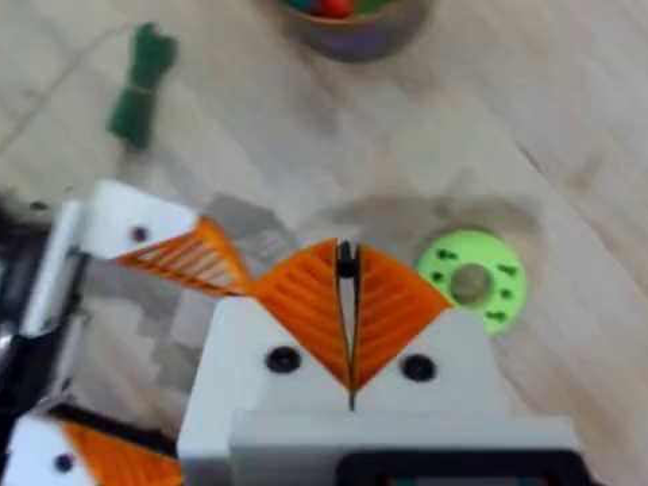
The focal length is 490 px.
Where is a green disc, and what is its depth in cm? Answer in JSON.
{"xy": [469, 258], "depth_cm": 40.7}
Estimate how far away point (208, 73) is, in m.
0.424
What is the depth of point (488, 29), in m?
0.414
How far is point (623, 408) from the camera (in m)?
0.430
